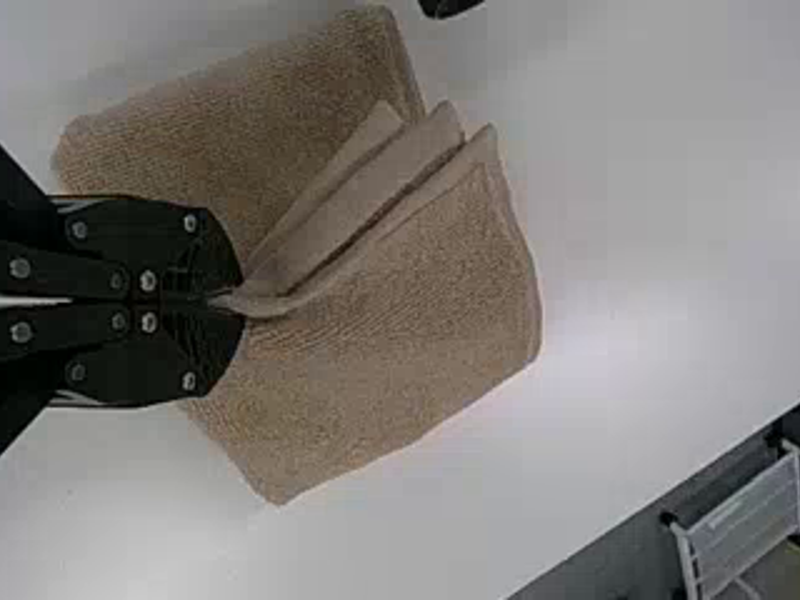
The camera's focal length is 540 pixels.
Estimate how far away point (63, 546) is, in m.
0.289
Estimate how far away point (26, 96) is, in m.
0.240
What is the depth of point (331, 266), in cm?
26.8
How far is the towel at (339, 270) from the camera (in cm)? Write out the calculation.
Real size ≈ 22.7 cm
Opposite edges: (227, 60), (425, 430)
Size in pixels = √((425 − 227)² + (430 − 60)²) = 420 px
Distance = focal length × real size ÷ size in pixels = 540 × 22.7 ÷ 420 = 29.2 cm
